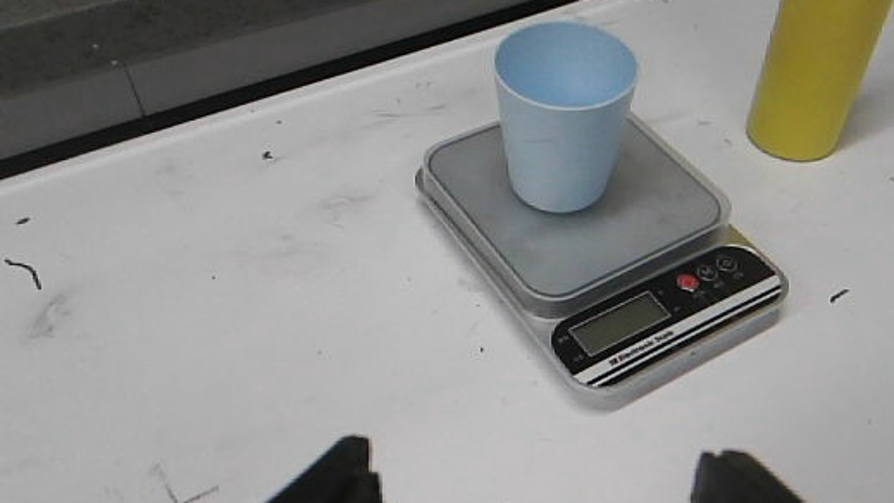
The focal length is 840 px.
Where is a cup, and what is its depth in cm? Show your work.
Position in the image: (564, 73)
Edges: (566, 23), (566, 212)
Apparent size = 212 - 23 = 189 px
True size: about 10.0 cm
Distance = focal length * true size / apparent size = 840 * 10.0 / 189 = 44.4 cm
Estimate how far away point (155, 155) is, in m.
0.553
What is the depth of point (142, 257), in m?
0.496
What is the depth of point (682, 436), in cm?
43.0
